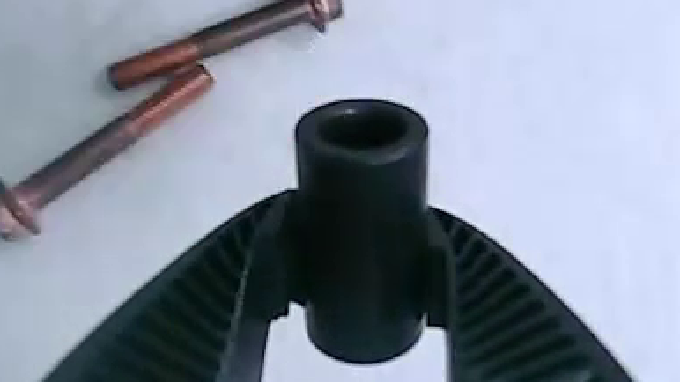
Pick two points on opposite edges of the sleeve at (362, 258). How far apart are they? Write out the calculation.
Real size ≈ 4.4 cm
Edge pixels: (343, 100), (376, 362)
Apparent size = √((376 − 343)² + (362 − 100)²) = 264 px
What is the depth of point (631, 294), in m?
0.253
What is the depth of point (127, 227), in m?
0.238
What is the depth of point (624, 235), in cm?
25.8
